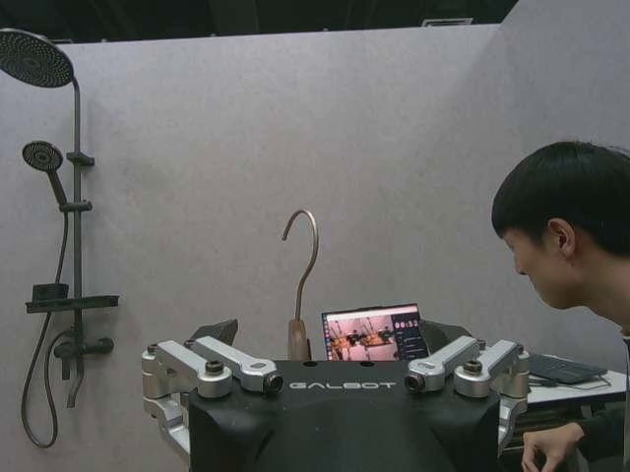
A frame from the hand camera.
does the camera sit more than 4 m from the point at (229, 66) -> No
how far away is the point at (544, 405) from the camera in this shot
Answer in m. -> The depth is 0.97 m.
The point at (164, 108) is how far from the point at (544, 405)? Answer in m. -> roughly 1.65 m
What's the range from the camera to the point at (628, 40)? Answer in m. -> Approximately 1.13 m.
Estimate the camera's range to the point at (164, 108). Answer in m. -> It's about 1.58 m away.
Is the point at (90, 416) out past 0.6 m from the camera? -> Yes
